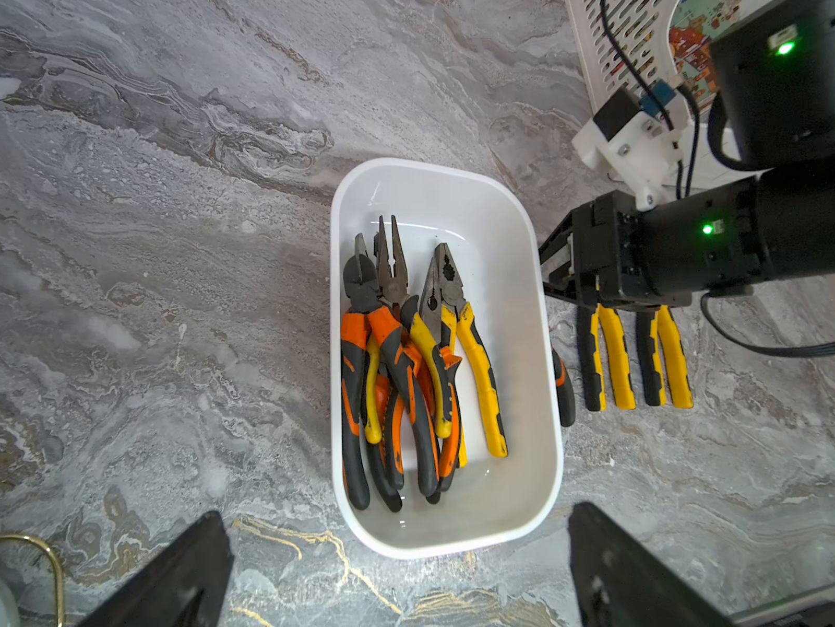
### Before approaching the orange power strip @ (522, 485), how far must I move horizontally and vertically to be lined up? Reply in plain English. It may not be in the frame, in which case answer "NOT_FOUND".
NOT_FOUND

